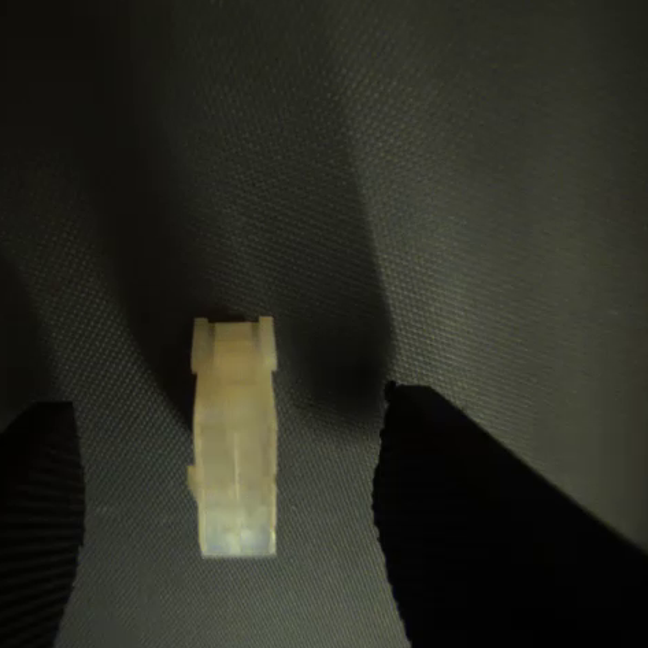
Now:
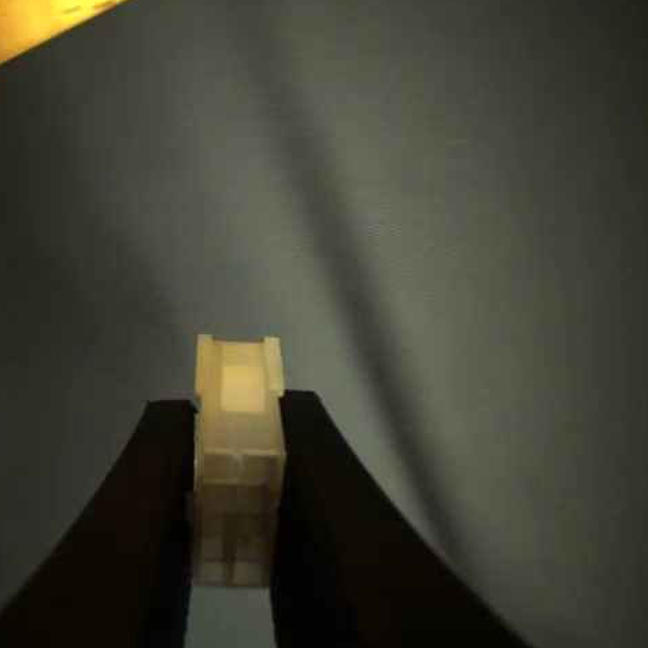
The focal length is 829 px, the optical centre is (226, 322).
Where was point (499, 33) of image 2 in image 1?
out of view
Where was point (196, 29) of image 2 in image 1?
out of view
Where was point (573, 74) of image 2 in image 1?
out of view
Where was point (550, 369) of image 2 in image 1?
out of view
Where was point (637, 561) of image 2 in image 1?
out of view
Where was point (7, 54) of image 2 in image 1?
out of view
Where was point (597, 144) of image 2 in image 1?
out of view
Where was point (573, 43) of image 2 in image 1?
out of view
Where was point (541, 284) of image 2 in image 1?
out of view
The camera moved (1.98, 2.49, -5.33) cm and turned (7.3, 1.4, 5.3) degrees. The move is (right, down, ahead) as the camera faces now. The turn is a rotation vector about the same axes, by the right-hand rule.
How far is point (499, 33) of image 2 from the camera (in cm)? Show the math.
In image 1: out of view, so can't triangulate
Depth ≈ 20.1 cm
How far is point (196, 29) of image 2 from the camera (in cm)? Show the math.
In image 1: out of view, so can't triangulate
Depth ≈ 19.6 cm
